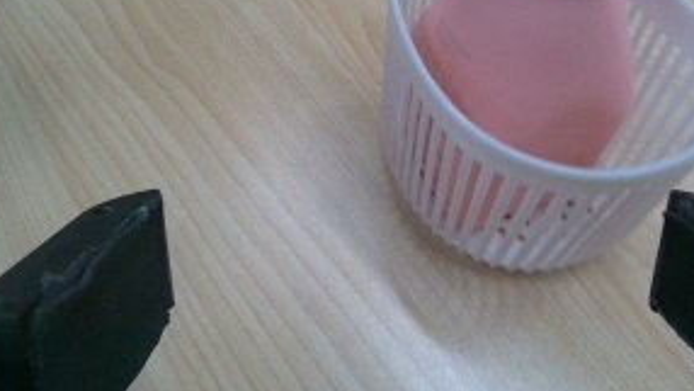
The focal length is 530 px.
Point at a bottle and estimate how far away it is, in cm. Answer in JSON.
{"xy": [522, 40], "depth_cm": 15.6}
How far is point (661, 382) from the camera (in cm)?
19.7
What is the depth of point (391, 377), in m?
0.198
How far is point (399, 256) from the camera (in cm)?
22.6
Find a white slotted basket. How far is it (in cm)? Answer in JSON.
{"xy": [566, 210], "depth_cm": 16.0}
